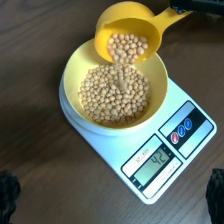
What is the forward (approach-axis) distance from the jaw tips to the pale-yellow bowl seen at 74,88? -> 17.3 centimetres
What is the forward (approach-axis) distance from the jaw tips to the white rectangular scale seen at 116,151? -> 14.7 centimetres
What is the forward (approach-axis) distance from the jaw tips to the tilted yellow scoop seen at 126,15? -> 14.0 centimetres
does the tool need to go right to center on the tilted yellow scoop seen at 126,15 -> yes
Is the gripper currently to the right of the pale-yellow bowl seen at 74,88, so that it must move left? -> yes
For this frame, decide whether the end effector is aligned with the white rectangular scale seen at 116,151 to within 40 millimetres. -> no
